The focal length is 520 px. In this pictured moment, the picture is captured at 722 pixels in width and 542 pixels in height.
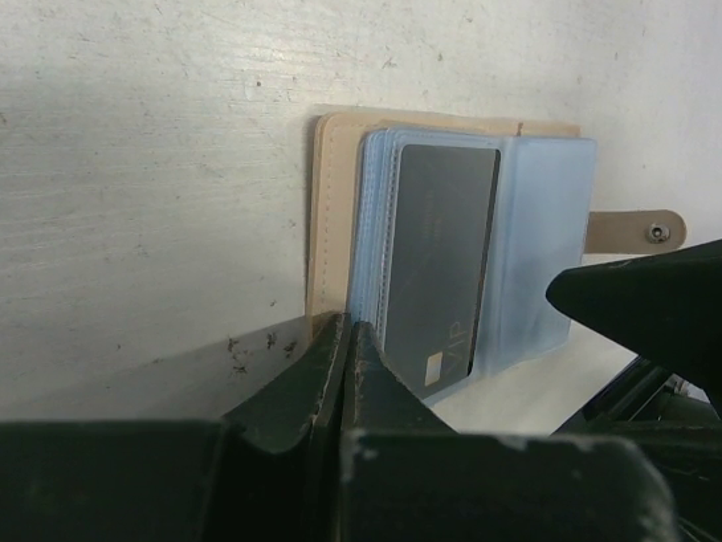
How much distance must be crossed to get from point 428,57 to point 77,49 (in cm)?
10.2

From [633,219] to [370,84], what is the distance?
0.517 ft

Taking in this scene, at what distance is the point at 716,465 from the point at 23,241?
5.87 inches

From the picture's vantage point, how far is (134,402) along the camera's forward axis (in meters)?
0.12

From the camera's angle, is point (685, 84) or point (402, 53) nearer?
point (402, 53)

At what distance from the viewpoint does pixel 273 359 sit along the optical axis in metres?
0.14

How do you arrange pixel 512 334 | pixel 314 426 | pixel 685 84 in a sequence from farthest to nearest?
pixel 685 84
pixel 512 334
pixel 314 426

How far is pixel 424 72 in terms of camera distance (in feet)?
0.53

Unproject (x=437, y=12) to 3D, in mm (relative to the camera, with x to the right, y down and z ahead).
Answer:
(24, -80, 160)

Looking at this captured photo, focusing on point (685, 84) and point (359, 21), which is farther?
point (685, 84)

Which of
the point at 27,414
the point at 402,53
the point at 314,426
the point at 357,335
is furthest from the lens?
the point at 402,53

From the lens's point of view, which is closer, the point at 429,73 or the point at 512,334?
the point at 429,73

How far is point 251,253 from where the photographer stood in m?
0.13

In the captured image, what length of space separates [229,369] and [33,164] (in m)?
0.06

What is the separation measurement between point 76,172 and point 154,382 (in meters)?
0.05

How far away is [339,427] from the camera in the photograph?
82mm

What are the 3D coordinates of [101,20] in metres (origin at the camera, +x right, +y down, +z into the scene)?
(-0.048, -0.046, 0.096)

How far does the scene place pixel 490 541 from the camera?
30mm

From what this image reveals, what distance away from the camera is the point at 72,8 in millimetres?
92

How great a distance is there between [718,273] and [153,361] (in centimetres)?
17.7

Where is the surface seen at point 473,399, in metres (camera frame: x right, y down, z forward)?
(0.049, 0.055, 0.224)

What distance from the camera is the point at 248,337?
0.437ft

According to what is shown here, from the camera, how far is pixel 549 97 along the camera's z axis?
0.719 feet
